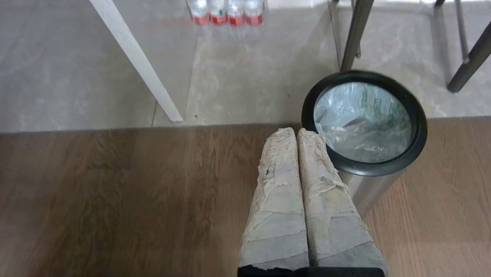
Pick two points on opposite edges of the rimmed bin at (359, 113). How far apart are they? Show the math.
Actual size ≈ 21.0 cm
Edges: (334, 74), (400, 175)
Size in pixels = √((400 - 334)² + (175 - 74)²) = 121 px
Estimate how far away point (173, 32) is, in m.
0.781
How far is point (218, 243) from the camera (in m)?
0.691
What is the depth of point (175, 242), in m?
0.696
